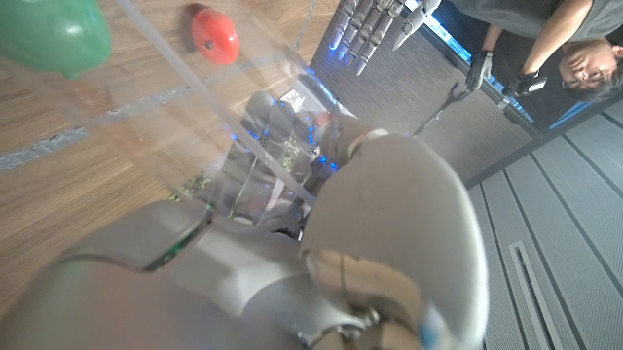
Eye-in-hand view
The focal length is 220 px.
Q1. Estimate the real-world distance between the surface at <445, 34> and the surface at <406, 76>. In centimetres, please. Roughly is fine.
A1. 34 centimeters

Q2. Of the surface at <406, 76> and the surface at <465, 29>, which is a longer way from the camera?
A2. The surface at <406, 76>

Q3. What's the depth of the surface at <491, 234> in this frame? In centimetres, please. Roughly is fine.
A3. 157 centimeters

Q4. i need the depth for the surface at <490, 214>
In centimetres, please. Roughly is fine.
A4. 168 centimeters

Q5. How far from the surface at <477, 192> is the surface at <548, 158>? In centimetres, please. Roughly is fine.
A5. 49 centimeters

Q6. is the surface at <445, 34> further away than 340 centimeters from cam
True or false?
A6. False

